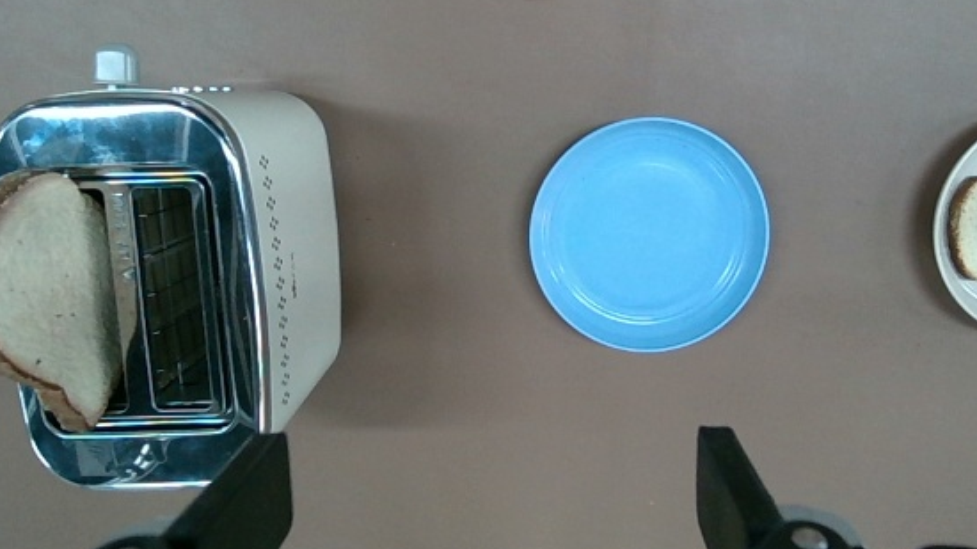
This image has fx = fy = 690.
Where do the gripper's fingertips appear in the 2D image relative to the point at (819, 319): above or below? below
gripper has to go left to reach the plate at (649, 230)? no
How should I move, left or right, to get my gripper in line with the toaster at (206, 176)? left
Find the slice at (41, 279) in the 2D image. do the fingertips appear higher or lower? lower
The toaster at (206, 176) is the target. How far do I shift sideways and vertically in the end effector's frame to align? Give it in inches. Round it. left: 7 in; up: 2 in
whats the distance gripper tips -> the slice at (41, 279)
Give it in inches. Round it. about 13 in
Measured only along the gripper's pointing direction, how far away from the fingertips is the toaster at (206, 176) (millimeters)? about 239 mm
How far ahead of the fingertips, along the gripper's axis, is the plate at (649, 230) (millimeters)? about 421 mm
